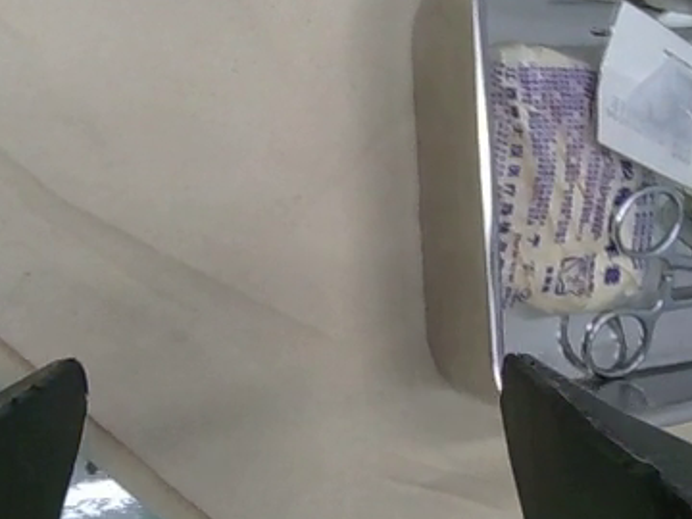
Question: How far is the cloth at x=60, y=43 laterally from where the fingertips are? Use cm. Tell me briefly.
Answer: About 6.5 cm left.

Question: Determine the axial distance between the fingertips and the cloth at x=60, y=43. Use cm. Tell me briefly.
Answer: About 9.4 cm, forward only.

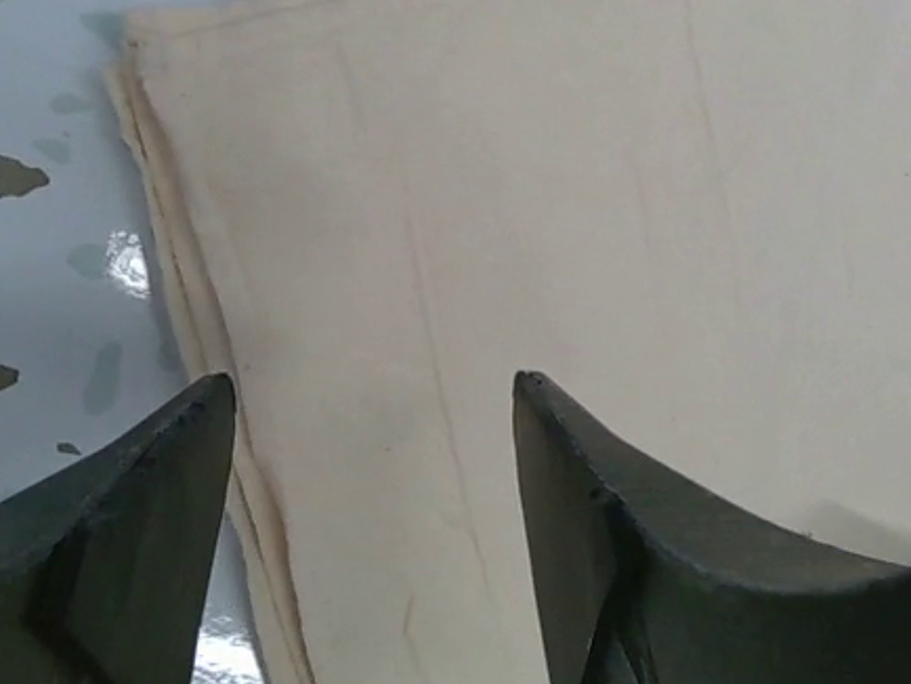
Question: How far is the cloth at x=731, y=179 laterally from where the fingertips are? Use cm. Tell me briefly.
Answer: About 12.3 cm right.

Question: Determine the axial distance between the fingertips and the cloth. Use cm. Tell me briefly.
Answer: About 13.7 cm, forward only.

